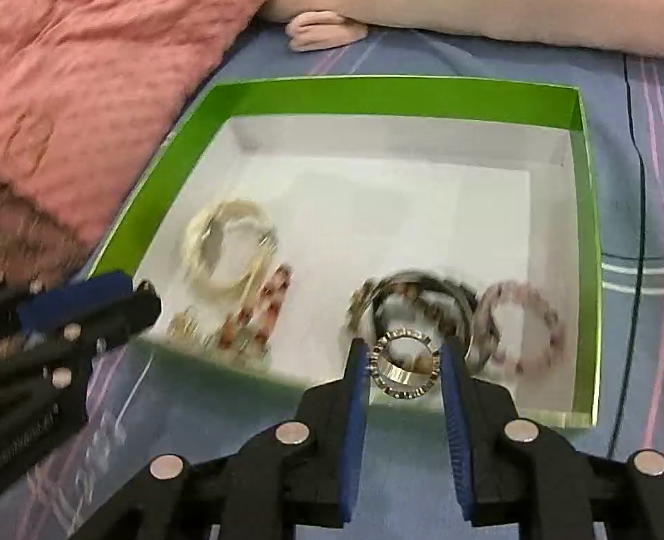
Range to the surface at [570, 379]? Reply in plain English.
Around 174 mm.

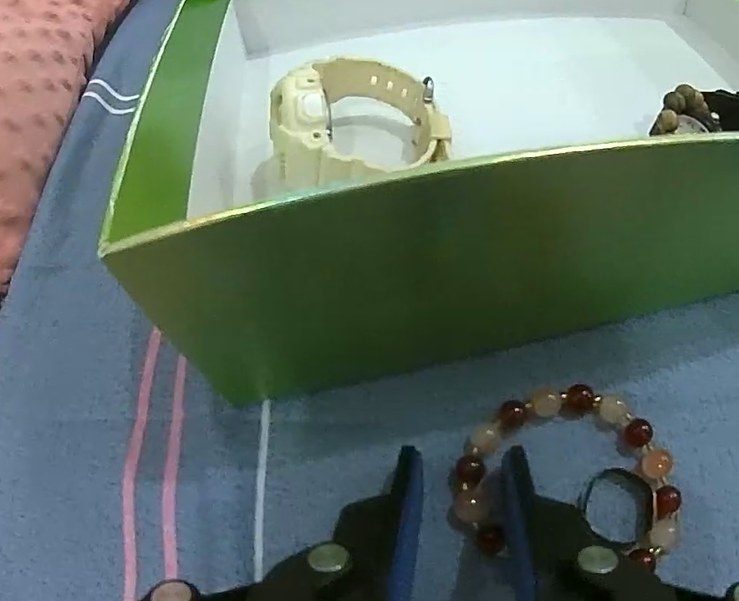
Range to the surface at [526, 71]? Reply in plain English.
Around 216 mm.

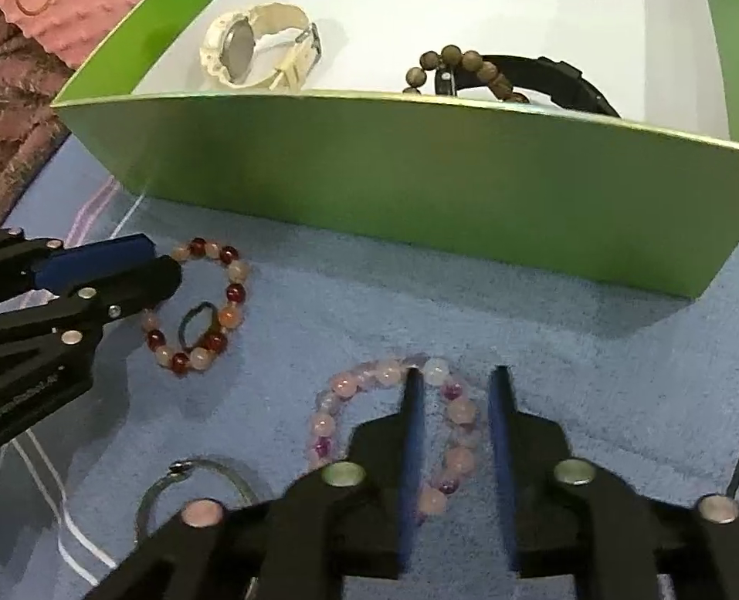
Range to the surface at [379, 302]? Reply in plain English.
Around 164 mm.

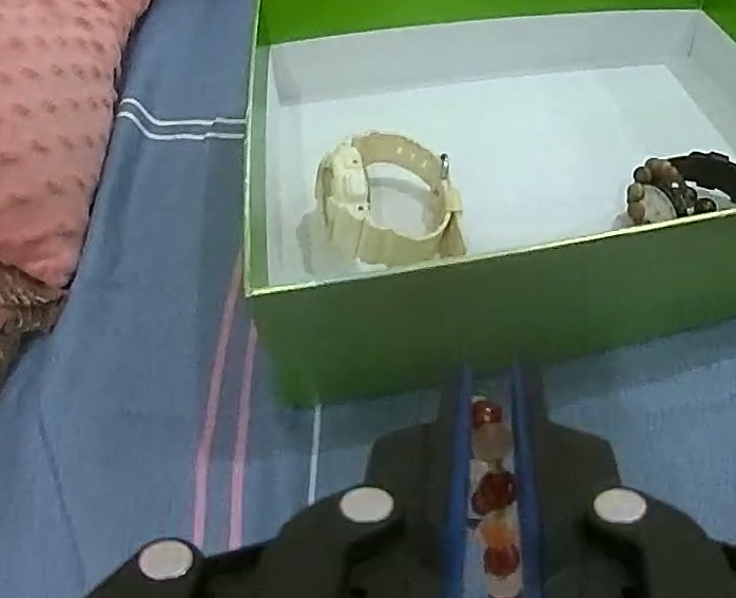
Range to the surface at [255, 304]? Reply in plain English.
Around 193 mm.

